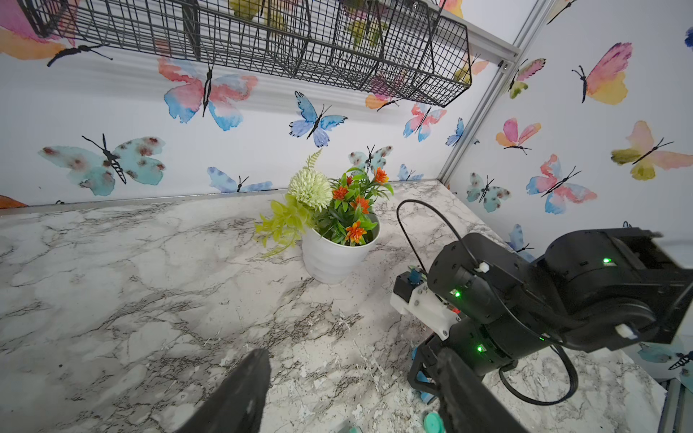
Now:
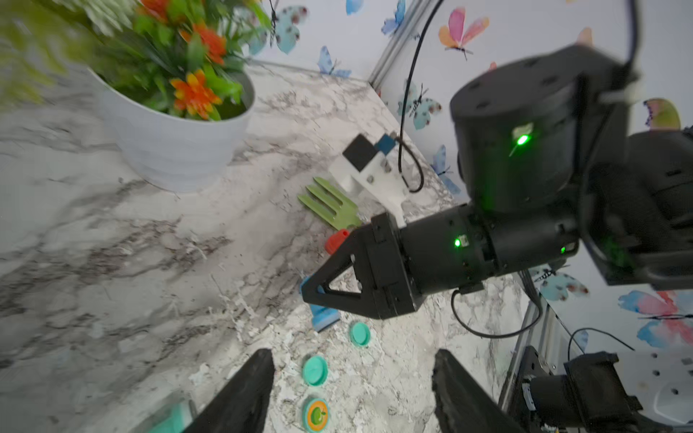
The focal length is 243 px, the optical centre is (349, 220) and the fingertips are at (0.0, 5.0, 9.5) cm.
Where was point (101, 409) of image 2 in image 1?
[311, 423]
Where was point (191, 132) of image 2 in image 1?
[350, 252]
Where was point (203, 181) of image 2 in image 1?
[345, 276]
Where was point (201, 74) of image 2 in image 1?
[359, 221]
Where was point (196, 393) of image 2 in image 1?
[357, 424]
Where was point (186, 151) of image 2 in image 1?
[342, 260]
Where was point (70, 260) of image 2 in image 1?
[287, 328]
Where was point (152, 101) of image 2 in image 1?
[334, 238]
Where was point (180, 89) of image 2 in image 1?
[349, 231]
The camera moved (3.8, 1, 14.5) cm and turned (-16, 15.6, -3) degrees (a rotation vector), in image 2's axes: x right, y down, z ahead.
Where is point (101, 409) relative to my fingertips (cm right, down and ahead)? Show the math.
Match in image 1: (311, 423)
Lens distortion: small
Without the rotation = (311, 423) rotated by (16, -15.6, 3) degrees = (243, 335)
Disparity in x = 243 - 101 = 142 px
Pixels from centre = 243 - 349 = -106 px
Depth = (focal length × move right - pixels from centre × move ahead) / disparity = (243 × 3.8 - (-106) × 14.5) / 142 = (923.4 - (-1537)) / 142 = 2460.4 / 142 = 17.3 cm
Right of the camera ≈ -17.8 cm
Down from the camera ≈ 12.6 cm
Offset = (right, down, depth) - fingertips = (-17.8, 12.6, 17.3) - (0.0, 5.0, 9.5) = (-17.8, 7.6, 7.8) cm
If I closed now, would that point be between the fingertips? no
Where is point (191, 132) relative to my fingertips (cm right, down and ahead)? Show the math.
Match in image 1: (350, 252)
Lens distortion: small
Without the rotation = (350, 252) rotated by (16, -15.6, 3) degrees = (282, 181)
Disparity in x = 282 - 191 = 91 px
Pixels from centre = 282 - 349 = -67 px
Depth = (focal length × move right - pixels from centre × move ahead) / disparity = (243 × 3.8 - (-67) × 14.5) / 91 = (923.4 - (-971.5)) / 91 = 1894.9 / 91 = 20.8 cm
Right of the camera ≈ -13.6 cm
Down from the camera ≈ -7.1 cm
Offset = (right, down, depth) - fingertips = (-13.6, -7.1, 20.8) - (0.0, 5.0, 9.5) = (-13.6, -12.1, 11.3) cm
If I closed now, would that point be between the fingertips? no
